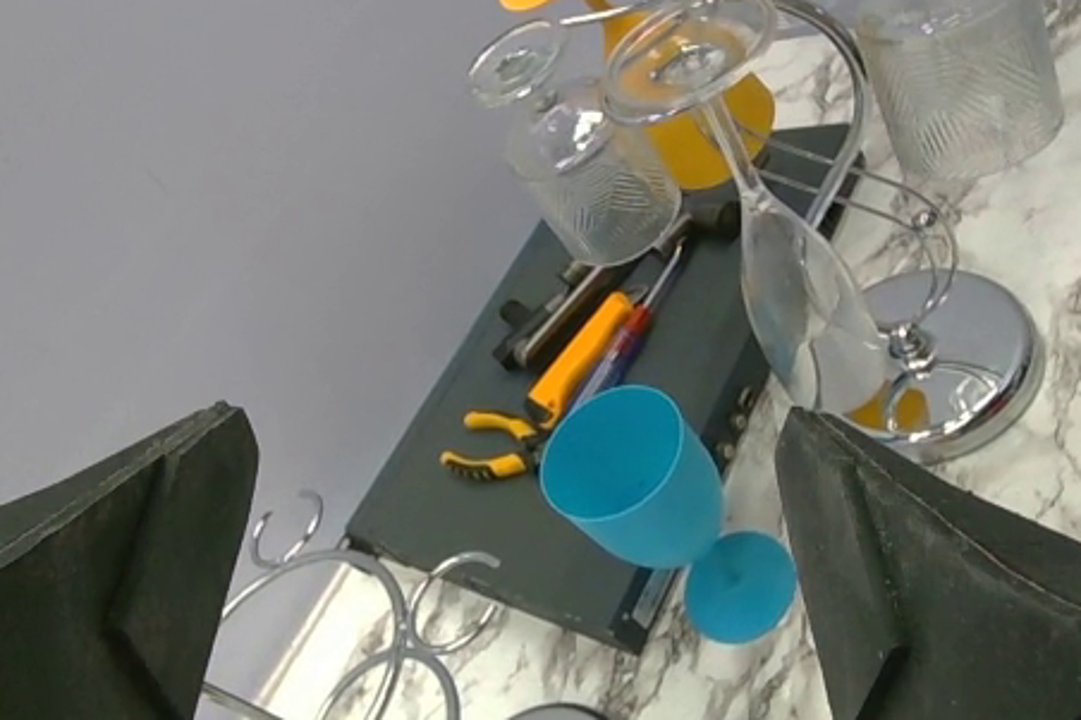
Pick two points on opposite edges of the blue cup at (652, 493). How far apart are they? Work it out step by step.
True size ≈ 10.4 cm
Edge pixels: (572, 413), (707, 548)
Size in pixels = √((707 - 572)² + (548 - 413)²) = 191 px
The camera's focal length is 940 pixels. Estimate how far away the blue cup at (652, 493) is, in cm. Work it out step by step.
Depth = focal length · true size / size in pixels = 940 · 10.4 / 191 = 51.2 cm
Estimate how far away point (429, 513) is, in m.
0.726
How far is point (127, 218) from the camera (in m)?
0.672
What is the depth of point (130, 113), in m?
0.667
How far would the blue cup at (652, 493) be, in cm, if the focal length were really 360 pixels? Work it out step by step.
Depth = focal length · true size / size in pixels = 360 · 10.4 / 191 = 19.6 cm
